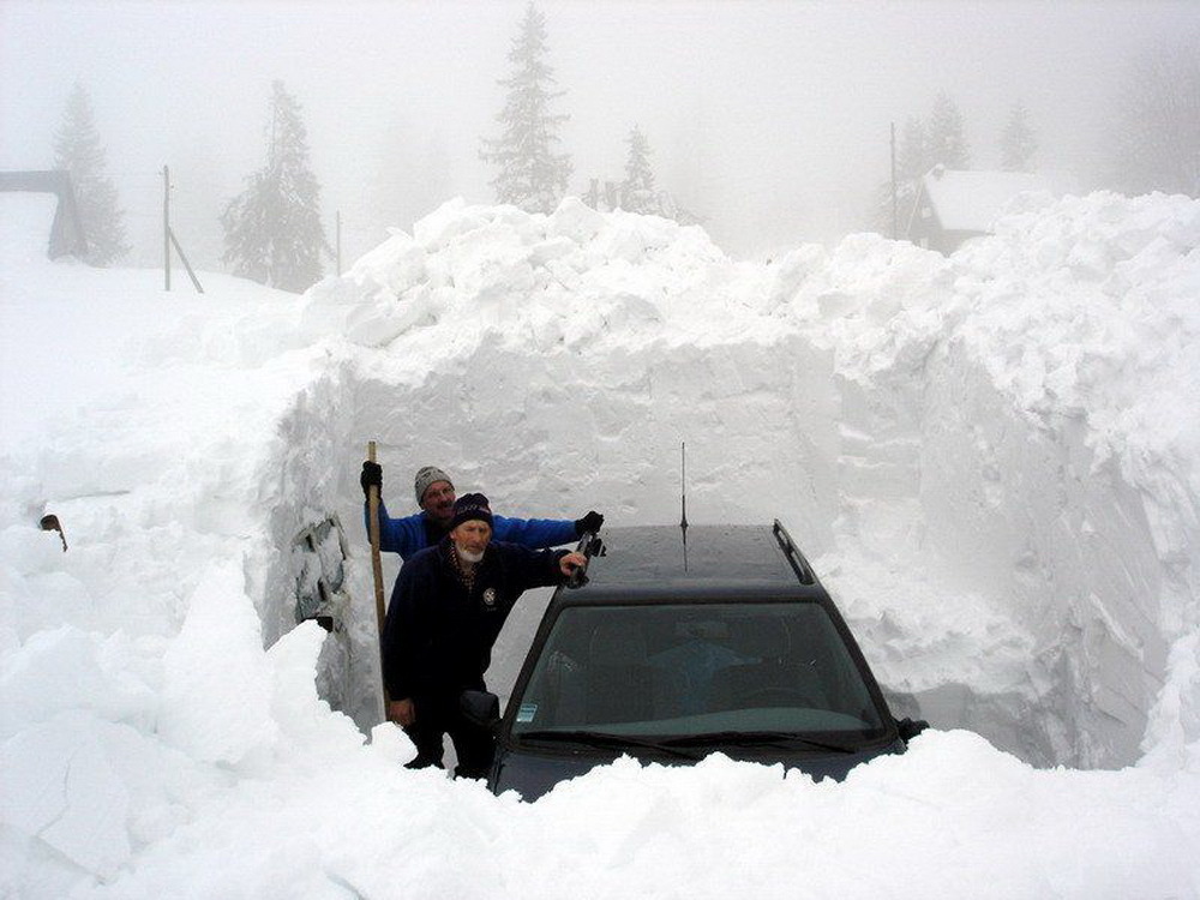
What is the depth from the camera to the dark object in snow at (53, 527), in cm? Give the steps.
Edge pixels: (40, 518), (68, 547)
True span across the view ≈ 16.2 cm
Span in the image = √((68 − 40)² + (547 − 518)²) = 40 px
Focal length ≈ 910 px
Distance = focal length × true span ÷ span in the image = 910 × 16.2 ÷ 40 = 368.6 cm
